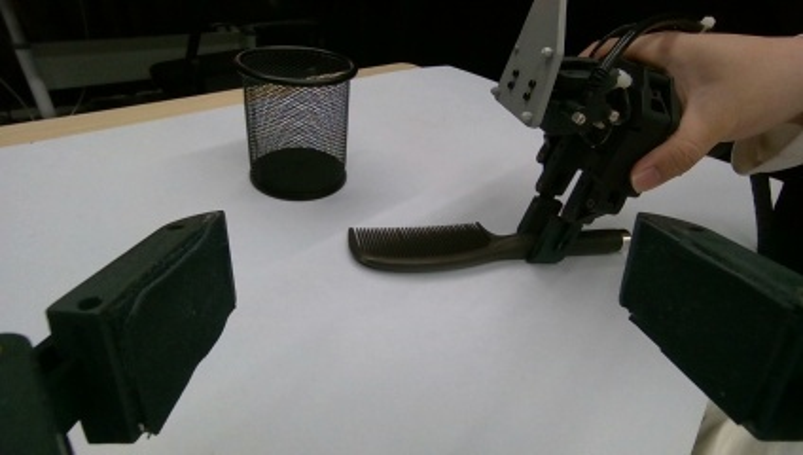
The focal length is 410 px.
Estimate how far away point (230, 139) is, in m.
0.406
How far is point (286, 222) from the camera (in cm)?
31.1
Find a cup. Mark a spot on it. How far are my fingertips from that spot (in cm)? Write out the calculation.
Where the fingertips would meet: pixel (437, 234), depth: about 11.2 cm
Cup: pixel (288, 127), depth: about 29.8 cm
Forward = object depth - fingertip depth = 29.8 - 11.2 = 18.6 cm
Right of the fingertips: about -9.1 cm
Down from the fingertips: about -7.4 cm
Total distance = sqrt(forward^2 + right^2 + down^2) = sqrt(18.6^2 + (-9.1)^2 + (-7.4)^2) = 22.0 cm
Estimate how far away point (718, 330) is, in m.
0.072
